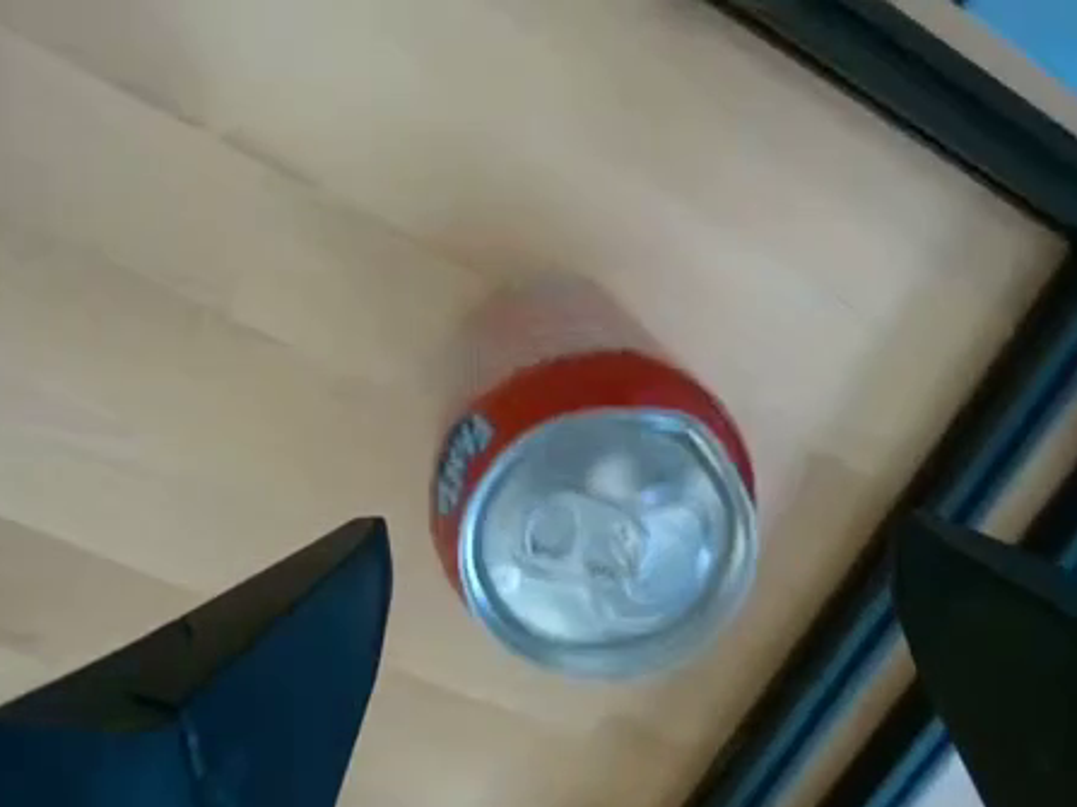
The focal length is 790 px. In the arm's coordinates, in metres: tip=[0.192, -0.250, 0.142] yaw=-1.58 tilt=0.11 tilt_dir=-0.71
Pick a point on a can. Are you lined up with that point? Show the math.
Can: pixel (593, 490)
Where the gripper would land: (608, 492)
Gap right in the image: about -0.002 m
Gap up in the image: about 0.001 m
Image right, in the arm's axes = (cos(yaw), sin(yaw)) = (cos(-1.58), sin(-1.58)) = (-0.009, -1.000)
Image up, in the arm's axes = (-sin(yaw), cos(yaw)) = (1.000, -0.009)
Move = gap right * image right + gap up * image up = -0.002 * (-0.009, -1.000) + 0.001 * (1.000, -0.009) = (0.001, 0.002) m
New position = tip + move = (0.192, -0.250) + (0.001, 0.002) = (0.193, -0.248) m
Length of the move = sqrt(0.001^2 + 0.002^2) = 0.002 m
Lined up (within 0.02 m)? 0.002 < 0.02, so yes
